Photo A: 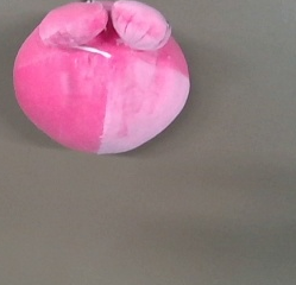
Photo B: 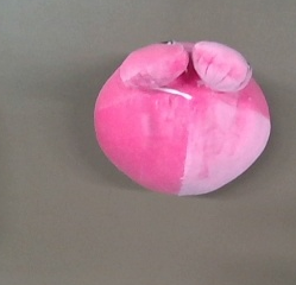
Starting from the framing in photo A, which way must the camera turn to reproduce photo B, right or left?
left
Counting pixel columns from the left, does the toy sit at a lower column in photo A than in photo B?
yes
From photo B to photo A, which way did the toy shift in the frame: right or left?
left
